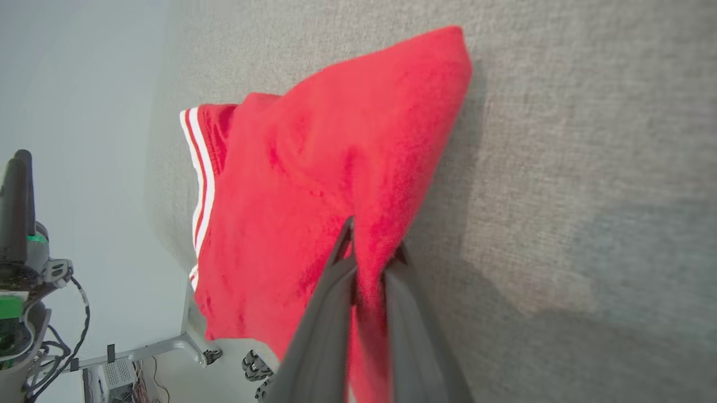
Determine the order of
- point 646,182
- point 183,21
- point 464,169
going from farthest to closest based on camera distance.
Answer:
1. point 183,21
2. point 464,169
3. point 646,182

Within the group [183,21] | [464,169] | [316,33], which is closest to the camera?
[464,169]

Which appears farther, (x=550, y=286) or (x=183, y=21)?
(x=183, y=21)

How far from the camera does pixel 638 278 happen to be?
0.074 metres

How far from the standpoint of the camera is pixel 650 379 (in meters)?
0.073

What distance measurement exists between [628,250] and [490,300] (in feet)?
0.142

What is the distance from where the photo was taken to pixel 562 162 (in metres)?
0.085

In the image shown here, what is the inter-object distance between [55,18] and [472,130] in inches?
27.69

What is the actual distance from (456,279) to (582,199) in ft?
0.161

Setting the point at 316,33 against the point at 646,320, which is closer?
the point at 646,320

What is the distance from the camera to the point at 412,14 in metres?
0.118

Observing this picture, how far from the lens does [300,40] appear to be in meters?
0.165

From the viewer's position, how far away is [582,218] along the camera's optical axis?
8.2 cm

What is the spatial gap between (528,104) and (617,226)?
0.149ft

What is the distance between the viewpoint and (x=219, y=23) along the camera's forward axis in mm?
239

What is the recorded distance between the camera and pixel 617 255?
0.077 meters

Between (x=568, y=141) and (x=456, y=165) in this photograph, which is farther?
(x=456, y=165)

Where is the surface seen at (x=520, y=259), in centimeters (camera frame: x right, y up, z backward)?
(5.5, -2.0, -9.2)

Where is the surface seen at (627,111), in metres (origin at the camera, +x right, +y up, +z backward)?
(0.077, 0.025, -0.075)

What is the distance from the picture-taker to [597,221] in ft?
0.261

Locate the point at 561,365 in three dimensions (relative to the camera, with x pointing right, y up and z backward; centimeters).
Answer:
(6.6, -5.3, -8.6)
